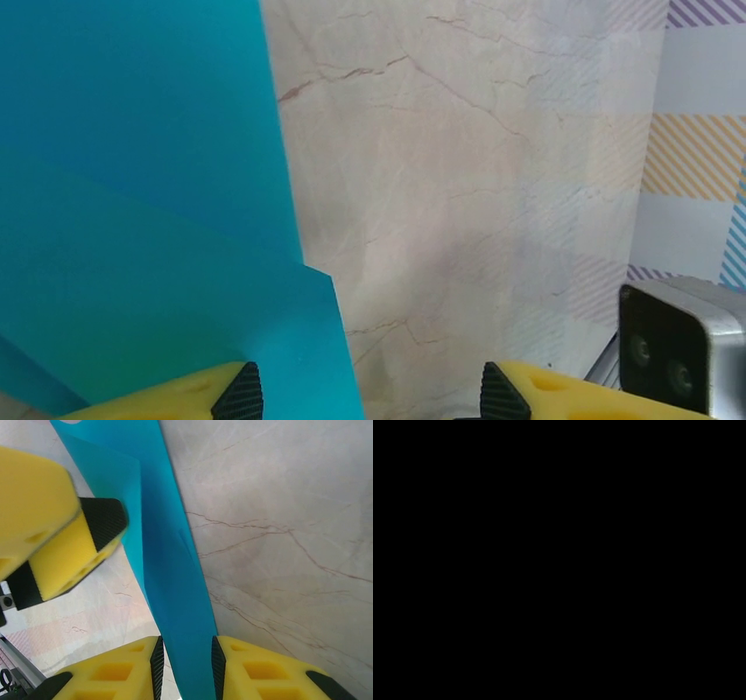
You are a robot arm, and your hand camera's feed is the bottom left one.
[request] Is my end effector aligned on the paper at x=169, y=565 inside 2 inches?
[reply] yes
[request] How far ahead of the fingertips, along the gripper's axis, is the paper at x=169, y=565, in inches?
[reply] 1.2
